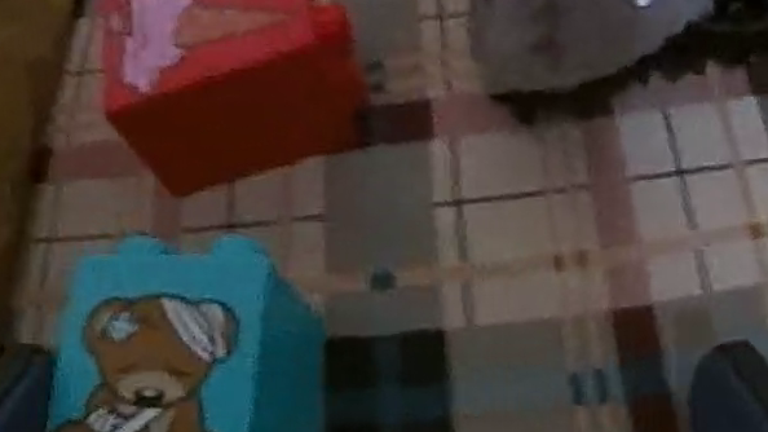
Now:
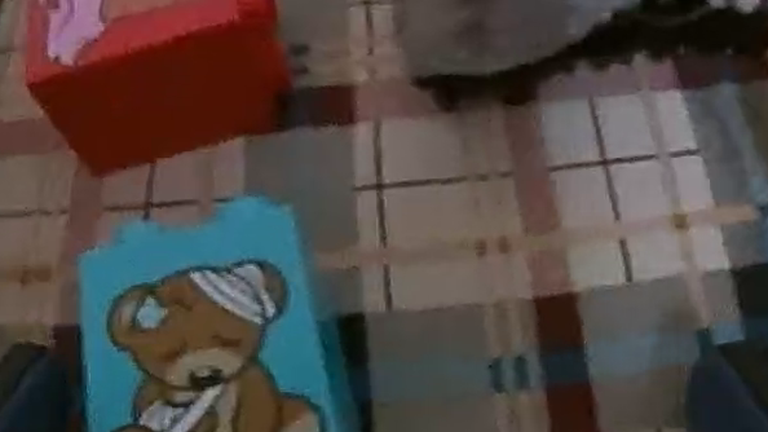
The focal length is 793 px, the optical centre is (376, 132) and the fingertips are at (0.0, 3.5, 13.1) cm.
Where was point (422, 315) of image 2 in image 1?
[502, 329]
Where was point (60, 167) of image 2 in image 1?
[139, 190]
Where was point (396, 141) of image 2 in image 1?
[473, 157]
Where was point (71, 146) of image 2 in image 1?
[150, 169]
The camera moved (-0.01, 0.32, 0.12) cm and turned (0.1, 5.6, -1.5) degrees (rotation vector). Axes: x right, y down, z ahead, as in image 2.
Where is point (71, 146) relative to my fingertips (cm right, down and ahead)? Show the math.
Same point in image 1: (150, 169)
Lens distortion: noticeable, but triangulation still works here
Corrected for the turn = (150, 169) rotated by (-0.1, -5.6, 1.5) degrees = (63, 164)
Parallax in y = 164 − 146 = 18 px
Pixels from centre = 164 − 132 = 32 px
Depth = (focal length × move down − pixels from centre × move ahead) / parallax = (793 × 0.32 − 32 × 0.12) / 18 = (253.76 − 3.84) / 18 = 249.92 / 18 = 13.9 cm
Right of the camera ≈ -5.6 cm
Down from the camera ≈ 0.3 cm
Offset = (right, down, depth) − fingertips = (-5.6, 0.3, 13.9) − (0.0, 3.5, 13.1) = (-5.6, -3.2, 0.8) cm
Would the fingertips close on that exact spot? no
